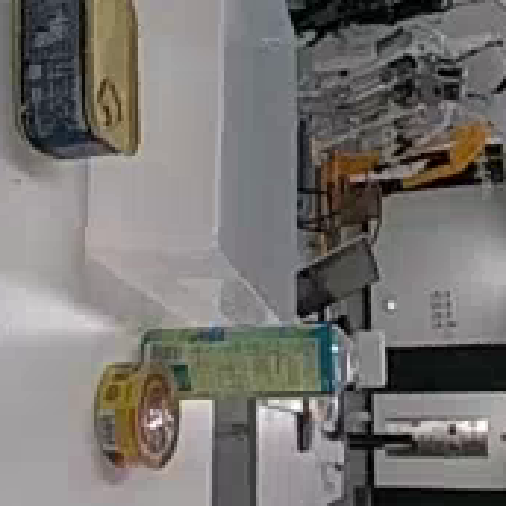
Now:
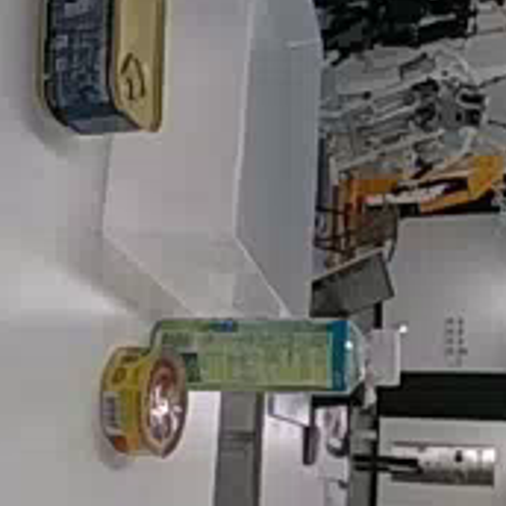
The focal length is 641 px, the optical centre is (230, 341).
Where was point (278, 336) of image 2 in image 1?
[265, 344]
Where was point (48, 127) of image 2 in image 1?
[28, 156]
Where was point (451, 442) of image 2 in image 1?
[444, 415]
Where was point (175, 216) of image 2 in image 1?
[158, 234]
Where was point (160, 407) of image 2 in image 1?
[154, 419]
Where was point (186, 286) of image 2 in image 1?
[173, 297]
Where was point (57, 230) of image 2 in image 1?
[42, 257]
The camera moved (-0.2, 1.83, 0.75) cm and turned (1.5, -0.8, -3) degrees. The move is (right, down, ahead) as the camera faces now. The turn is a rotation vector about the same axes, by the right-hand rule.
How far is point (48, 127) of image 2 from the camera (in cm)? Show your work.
Match in image 1: (28, 156)
Lens distortion: small
With the camera's turn undone = (28, 156) rotated by (-1.5, 0.8, 3) degrees = (49, 165)
Parallax in y = 165 - 127 = 38 px
Pixels from centre = 165 - 341 = -176 px
Depth = (focal length · move down - pixels from centre · move ahead) / parallax = (641 · 1.83 - (-176) · 0.75) / 38 = (1173.03 - (-132)) / 38 = 1305.03 / 38 = 34.3 cm
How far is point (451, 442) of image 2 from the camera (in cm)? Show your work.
Match in image 1: (444, 415)
Lens distortion: small
With the camera's turn undone = (444, 415) rotated by (-1.5, 0.8, 3) degrees = (450, 444)
Parallax in y = 444 - 442 = 2 px, too small to triangulate
Estimated depth ≈ 842.6 cm
